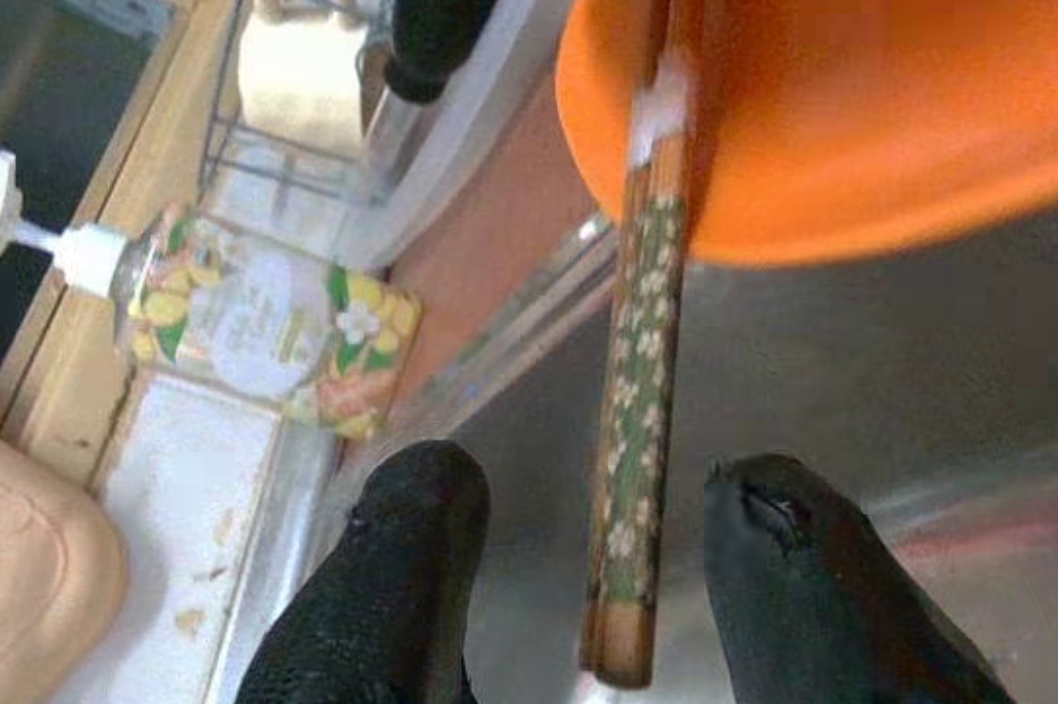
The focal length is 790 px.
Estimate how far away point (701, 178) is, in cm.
12.7
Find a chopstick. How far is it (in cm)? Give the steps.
Pixel: (638, 401)
Opposite edges: (611, 316), (679, 321)
Size in the image = sqrt((679 - 611)^2 + (321 - 316)^2) = 68 px
Real size ≈ 1.0 cm
Distance = focal length * real size / size in the image = 790 * 1.0 / 68 = 11.6 cm
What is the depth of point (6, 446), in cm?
40.5
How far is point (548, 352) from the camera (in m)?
0.233
